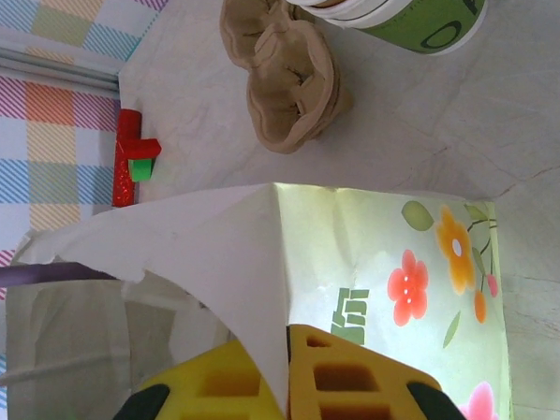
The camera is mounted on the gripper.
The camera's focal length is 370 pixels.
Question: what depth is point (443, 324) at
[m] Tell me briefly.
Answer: In this image, the depth of point (443, 324) is roughly 0.173 m.

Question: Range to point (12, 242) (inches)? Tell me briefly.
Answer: Relative to the camera, point (12, 242) sits at a depth of 26.1 in.

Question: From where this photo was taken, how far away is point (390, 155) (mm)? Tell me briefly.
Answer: The range from the camera to point (390, 155) is 316 mm.

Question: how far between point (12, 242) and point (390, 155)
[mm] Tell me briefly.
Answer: The 3D distance between point (12, 242) and point (390, 155) comes to 684 mm.

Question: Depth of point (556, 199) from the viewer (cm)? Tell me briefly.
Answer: In camera coordinates, point (556, 199) has a depth of 23.0 cm.

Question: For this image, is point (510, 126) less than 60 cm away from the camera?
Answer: Yes

